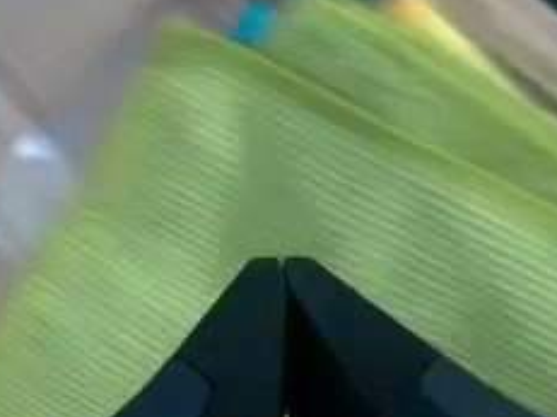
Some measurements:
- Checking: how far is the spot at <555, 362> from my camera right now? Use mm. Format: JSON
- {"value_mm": 151}
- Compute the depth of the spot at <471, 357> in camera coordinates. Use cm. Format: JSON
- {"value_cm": 15.4}
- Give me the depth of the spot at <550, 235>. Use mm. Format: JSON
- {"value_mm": 150}
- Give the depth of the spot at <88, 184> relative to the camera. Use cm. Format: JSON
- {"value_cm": 16.5}
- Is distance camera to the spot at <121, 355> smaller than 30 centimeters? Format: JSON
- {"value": true}
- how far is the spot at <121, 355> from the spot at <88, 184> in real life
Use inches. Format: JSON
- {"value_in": 1.4}
